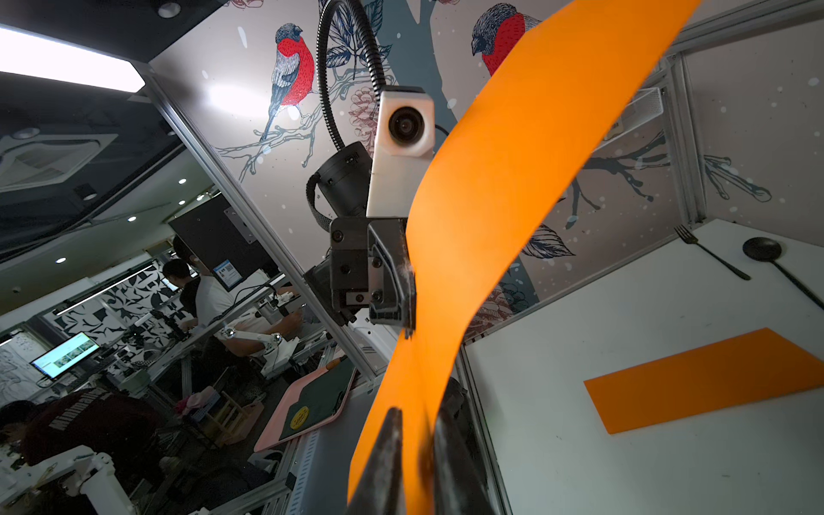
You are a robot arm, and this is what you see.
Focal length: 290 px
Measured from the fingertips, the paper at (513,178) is 8 cm away.
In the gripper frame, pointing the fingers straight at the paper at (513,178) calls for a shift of 2 cm right and 7 cm up.
